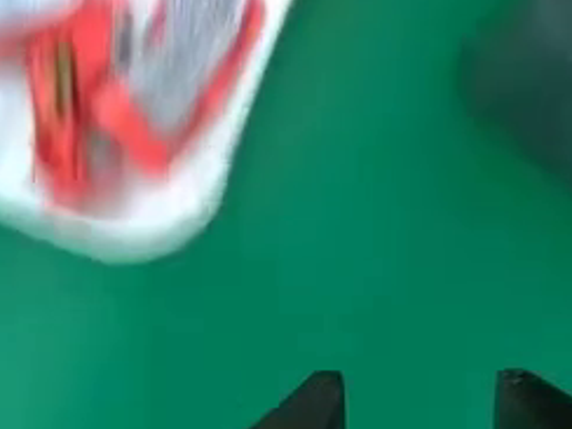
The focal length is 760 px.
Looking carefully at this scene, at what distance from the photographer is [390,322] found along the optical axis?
26.1 cm

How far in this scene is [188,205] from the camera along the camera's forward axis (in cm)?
24.8

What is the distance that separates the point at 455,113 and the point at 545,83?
60 mm

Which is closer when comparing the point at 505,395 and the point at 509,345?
the point at 505,395

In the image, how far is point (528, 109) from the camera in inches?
9.43

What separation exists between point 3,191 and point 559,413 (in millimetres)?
204

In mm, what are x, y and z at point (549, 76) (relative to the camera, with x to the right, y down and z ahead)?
(74, -38, 212)

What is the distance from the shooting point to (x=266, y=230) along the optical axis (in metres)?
0.261

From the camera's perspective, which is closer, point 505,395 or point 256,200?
point 505,395

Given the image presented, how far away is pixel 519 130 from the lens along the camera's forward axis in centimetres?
25.5

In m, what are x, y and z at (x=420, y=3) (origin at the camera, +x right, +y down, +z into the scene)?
(0.049, -0.076, 0.281)

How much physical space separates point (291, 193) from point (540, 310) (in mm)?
99

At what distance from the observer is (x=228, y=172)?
10.31 inches

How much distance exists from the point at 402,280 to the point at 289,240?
42mm

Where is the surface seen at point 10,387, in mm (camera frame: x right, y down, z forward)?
(-87, 55, 242)

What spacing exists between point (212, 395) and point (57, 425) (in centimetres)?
5.0

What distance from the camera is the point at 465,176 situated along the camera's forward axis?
0.896 feet

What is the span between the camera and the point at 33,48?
0.776ft

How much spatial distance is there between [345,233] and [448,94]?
64 mm

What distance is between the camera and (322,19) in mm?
274

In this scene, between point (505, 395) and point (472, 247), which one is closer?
point (505, 395)
